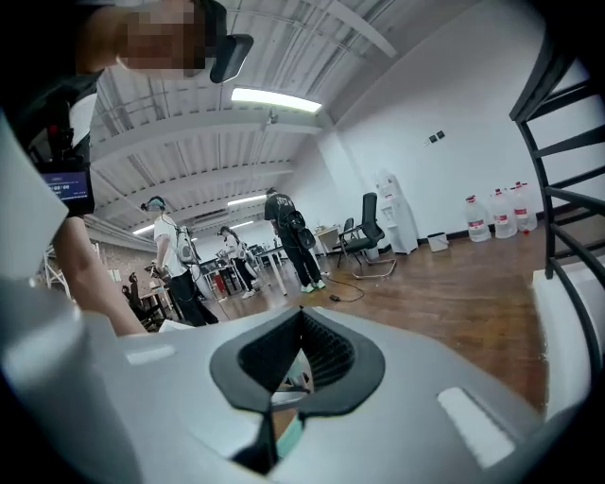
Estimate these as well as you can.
Operator: Guess how far the spot at [201, 235] is from the lens. Answer in meters.
Robot: From where the picture was taken, the spot at [201, 235] is about 3.89 m away.
Operator: Guess how far the spot at [351, 267] is from the lens. Answer in meters.
Robot: From the look of it, the spot at [351, 267] is 2.17 m from the camera.
Operator: Depth estimate for the spot at [271, 296], please. Answer in meters.
Robot: The camera's distance to the spot at [271, 296] comes out to 2.23 m.
Operator: What's nearer the camera in this picture, the spot at [288, 233] or the spot at [294, 166]?
Robot: Comparing the spot at [288, 233] and the spot at [294, 166], the smaller distance from the camera belongs to the spot at [288, 233].
Operator: Tell me the distance from the viewpoint to the spot at [248, 125]. Answer in meters.
Robot: The spot at [248, 125] appears at a camera distance of 1.64 m.
Operator: Find out if the spot at [266, 117] is farther than 1 m from the camera
Write 1 for yes and 0 for no.
Robot: 1
